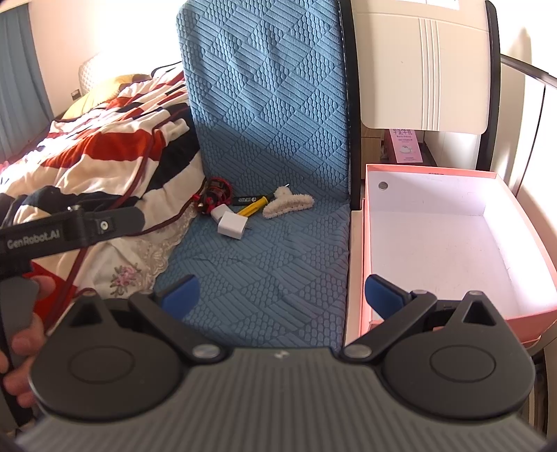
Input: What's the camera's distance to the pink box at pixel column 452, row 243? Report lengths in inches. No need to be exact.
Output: Roughly 17 in.
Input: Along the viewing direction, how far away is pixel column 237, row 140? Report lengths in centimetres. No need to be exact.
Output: Estimated at 57 cm.
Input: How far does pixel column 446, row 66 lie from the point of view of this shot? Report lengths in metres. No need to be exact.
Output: 0.36 m, roughly.
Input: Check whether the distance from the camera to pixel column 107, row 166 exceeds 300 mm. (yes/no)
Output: Yes
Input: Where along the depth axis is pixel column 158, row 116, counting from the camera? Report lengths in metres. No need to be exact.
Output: 0.57 m.
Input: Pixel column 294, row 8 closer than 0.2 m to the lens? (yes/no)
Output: No
